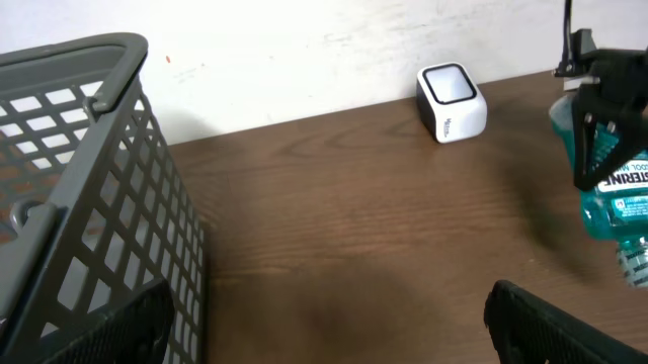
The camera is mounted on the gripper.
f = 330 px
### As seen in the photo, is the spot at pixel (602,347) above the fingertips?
No.

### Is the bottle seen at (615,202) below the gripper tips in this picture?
No.

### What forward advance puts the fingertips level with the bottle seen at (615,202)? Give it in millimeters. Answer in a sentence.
The approach-axis offset between the TCP and the bottle seen at (615,202) is 170 mm.

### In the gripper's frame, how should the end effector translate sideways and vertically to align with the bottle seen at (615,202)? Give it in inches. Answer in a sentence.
It's 9.7 in to the right and 2.6 in down in the gripper's frame.

